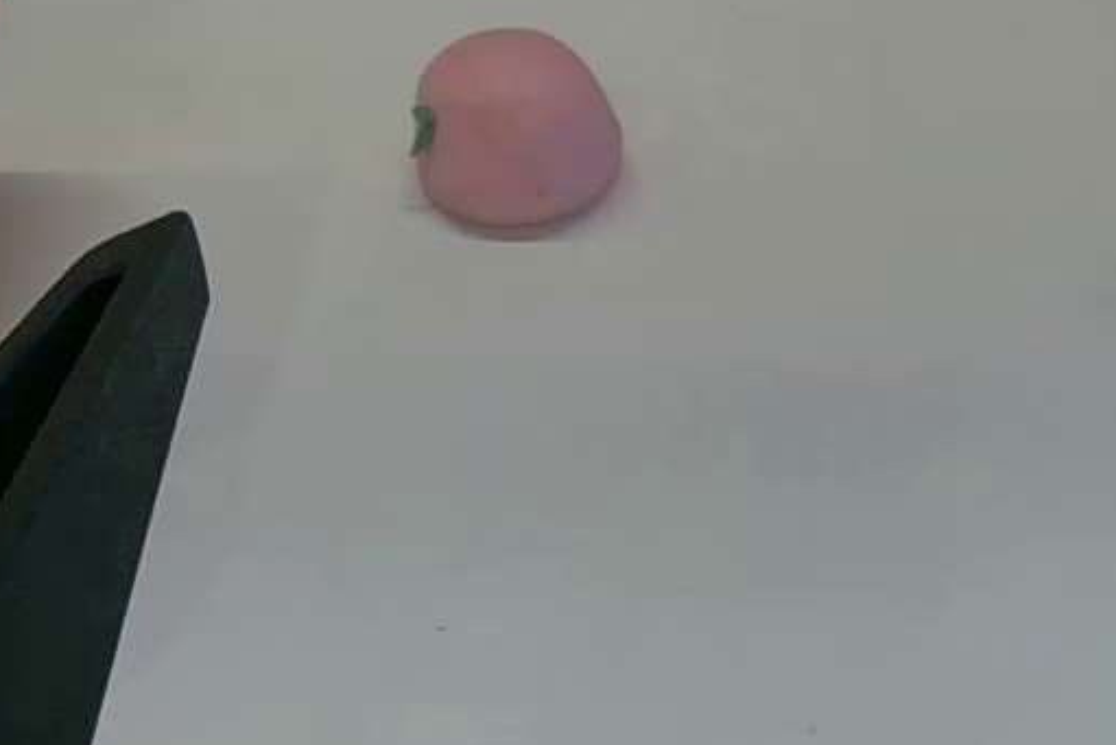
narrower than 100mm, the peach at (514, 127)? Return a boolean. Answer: True
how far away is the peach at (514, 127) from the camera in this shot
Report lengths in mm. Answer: About 425mm.
